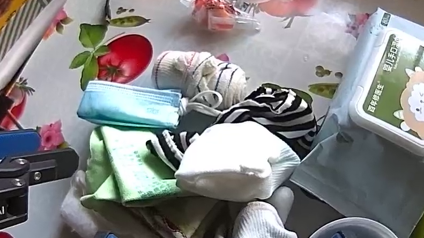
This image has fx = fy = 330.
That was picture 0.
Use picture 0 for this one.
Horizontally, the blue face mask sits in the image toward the left.
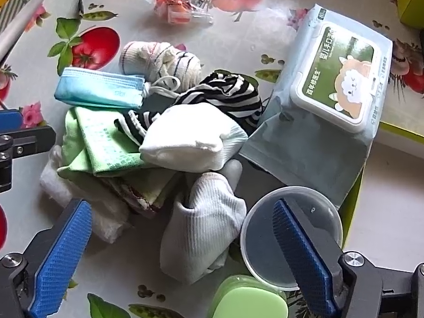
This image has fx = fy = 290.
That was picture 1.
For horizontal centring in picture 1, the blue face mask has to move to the right.
